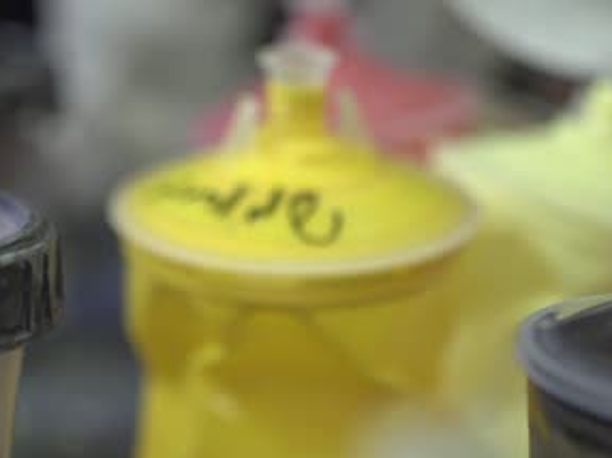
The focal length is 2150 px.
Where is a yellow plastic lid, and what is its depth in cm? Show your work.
Location: (294, 191)
Endpoints: (123, 191), (473, 208)
Apparent size = sqrt((473 - 123)^2 + (208 - 191)^2) = 350 px
Real size ≈ 9.3 cm
Distance = focal length * real size / apparent size = 2150 * 9.3 / 350 = 57.1 cm
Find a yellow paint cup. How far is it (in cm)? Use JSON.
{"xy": [281, 317], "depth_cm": 58.0}
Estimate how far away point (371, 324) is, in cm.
57.4
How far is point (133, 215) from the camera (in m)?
0.58
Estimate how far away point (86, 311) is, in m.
0.76
